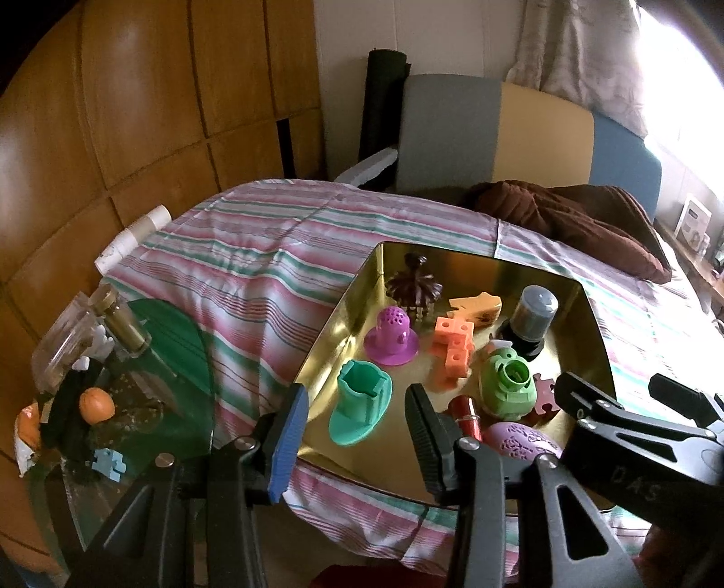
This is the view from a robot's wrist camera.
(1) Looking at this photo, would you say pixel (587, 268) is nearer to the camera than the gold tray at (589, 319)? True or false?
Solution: False.
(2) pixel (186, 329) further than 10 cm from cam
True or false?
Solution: True.
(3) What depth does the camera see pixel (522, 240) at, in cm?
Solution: 43.1 cm.
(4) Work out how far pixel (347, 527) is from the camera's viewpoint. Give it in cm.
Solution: 17.3 cm.
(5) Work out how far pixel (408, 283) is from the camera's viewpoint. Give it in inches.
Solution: 11.8 in.
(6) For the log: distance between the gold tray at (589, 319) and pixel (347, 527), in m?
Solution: 0.322 m.
